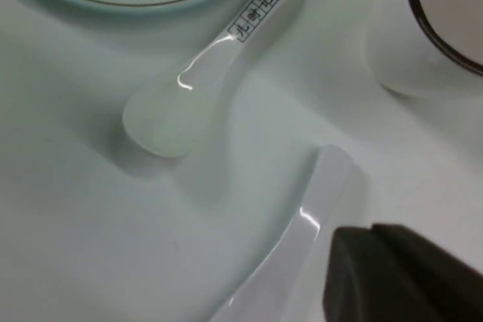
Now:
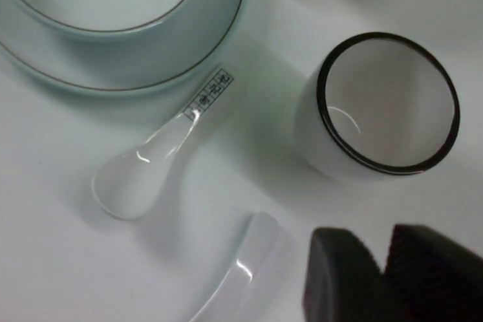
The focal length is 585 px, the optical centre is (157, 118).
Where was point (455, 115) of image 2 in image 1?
out of view
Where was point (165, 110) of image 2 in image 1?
[205, 29]
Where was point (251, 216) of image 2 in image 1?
[317, 151]
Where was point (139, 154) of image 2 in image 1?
[180, 80]
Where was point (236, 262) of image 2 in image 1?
[300, 211]
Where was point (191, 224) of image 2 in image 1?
[244, 163]
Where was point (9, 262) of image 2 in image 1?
[27, 215]
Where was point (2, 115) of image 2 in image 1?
[11, 42]
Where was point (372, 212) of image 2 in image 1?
[464, 141]
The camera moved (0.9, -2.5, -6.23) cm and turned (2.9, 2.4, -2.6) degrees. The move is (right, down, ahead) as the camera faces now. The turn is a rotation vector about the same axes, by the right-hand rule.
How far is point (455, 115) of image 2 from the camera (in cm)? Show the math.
Match in image 1: out of view, so can't triangulate
Depth by eye ≈ 31.2 cm
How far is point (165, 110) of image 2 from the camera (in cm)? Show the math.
Match in image 1: (205, 29)
Lens distortion: small
With the camera's turn undone = (205, 29) rotated by (-2.9, -2.4, 2.6) degrees = (183, 61)
Disparity in y = 61 - 110 = -49 px
Pixels from centre = 61 - 118 = -57 px
Depth = (focal length × move down - pixels from centre × move ahead) / disparity = (585 × (-2.5) - (-57) × (-6.23)) / (-49) = (-1462.5 - 355.11) / (-49) = -1817.61 / (-49) = 37.1 cm
